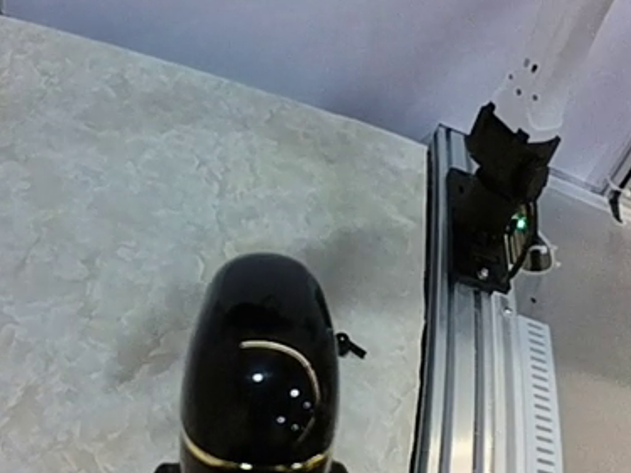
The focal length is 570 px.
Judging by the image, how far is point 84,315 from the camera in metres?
0.413

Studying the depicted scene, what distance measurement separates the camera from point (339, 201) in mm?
610

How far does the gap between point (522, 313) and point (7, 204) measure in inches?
20.03

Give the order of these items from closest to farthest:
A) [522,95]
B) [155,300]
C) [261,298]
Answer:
[261,298] → [155,300] → [522,95]

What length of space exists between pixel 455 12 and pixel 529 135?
10.39 inches

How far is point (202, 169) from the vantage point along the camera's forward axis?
0.584 metres

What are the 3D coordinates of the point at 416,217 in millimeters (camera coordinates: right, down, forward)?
(111, -20, 625)

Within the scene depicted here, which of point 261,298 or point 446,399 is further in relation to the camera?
point 446,399

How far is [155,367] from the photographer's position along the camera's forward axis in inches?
15.79

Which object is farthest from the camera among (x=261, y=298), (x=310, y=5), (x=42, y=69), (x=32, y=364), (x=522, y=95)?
(x=310, y=5)

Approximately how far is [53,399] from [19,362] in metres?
0.039

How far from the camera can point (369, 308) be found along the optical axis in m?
0.507

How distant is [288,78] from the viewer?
78.3cm

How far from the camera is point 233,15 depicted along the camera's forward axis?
2.424 feet

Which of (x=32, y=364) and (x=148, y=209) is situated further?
(x=148, y=209)

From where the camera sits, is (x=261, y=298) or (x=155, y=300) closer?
(x=261, y=298)

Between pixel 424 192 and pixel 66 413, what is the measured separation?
46.6 cm

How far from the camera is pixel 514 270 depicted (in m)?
0.584

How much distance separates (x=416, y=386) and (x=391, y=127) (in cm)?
44.5

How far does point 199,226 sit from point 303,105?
0.291 meters

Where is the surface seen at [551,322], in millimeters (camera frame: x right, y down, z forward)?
(246, 91, 561)

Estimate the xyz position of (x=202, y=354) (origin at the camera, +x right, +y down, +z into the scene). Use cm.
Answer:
(-1.6, 1.7, 8.2)

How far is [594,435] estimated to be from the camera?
1.531 ft
